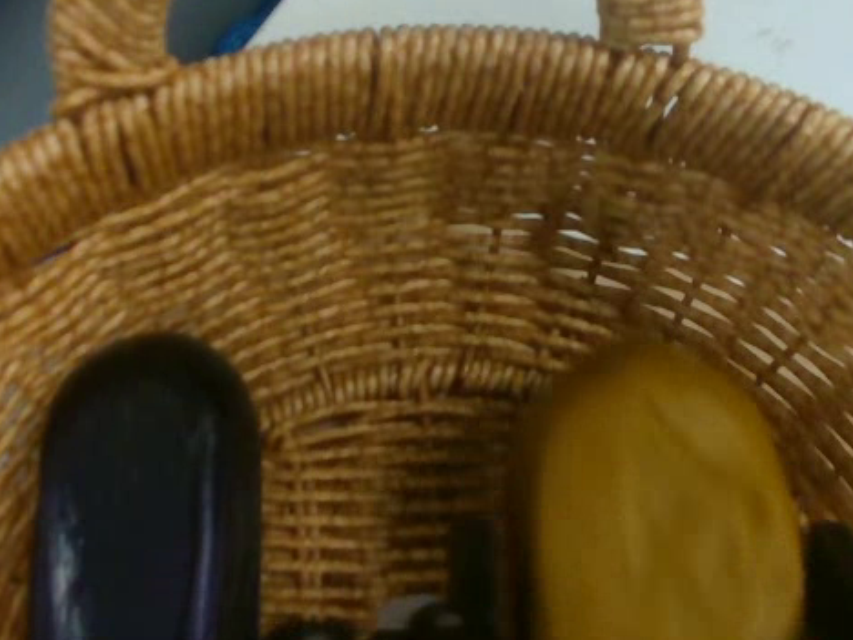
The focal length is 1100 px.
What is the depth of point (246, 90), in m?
0.195
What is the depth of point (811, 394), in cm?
23.0
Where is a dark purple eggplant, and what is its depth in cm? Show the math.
Pixel: (139, 558)
Edge pixels: (34, 568), (258, 581)
Apparent span = √((258 − 34)² + (581 − 568)²) = 224 px
Physical span ≈ 4.0 cm
Depth = focal length × physical span / apparent span = 1100 × 4.0 / 224 = 19.6 cm
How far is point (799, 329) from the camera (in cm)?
22.5
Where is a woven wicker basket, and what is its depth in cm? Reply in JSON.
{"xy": [431, 155], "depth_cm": 21.8}
